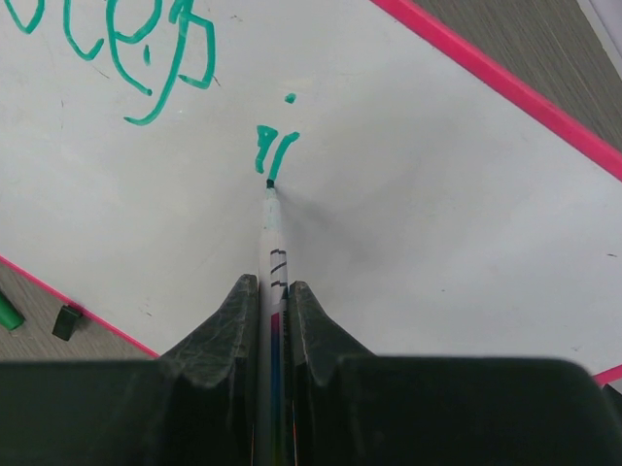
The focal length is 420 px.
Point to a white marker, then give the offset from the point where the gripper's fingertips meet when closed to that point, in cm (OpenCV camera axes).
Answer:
(271,234), offset (-0.2, -1.9, 0.6)

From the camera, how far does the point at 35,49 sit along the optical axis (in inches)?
6.90

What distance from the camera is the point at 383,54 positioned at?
144 millimetres

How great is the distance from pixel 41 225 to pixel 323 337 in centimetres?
23.4

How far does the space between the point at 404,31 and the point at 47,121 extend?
0.561 feet

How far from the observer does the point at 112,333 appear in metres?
0.321

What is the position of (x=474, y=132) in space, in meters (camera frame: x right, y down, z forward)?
(0.058, -0.036, 0.153)

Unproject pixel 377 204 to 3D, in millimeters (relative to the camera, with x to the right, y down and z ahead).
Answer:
(28, -12, 180)

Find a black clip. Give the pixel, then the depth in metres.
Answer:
[67, 322], 0.288 metres

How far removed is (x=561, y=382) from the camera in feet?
0.114

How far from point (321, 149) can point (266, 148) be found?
0.023 m

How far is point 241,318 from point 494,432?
0.256 ft

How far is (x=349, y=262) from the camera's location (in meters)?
0.202

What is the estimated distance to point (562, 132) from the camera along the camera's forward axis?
0.146 m

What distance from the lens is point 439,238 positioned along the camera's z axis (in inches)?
7.16

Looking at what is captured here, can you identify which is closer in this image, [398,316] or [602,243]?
[602,243]

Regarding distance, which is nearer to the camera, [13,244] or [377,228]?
[377,228]

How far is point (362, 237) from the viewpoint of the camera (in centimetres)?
19.1

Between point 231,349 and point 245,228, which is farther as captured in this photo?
point 245,228
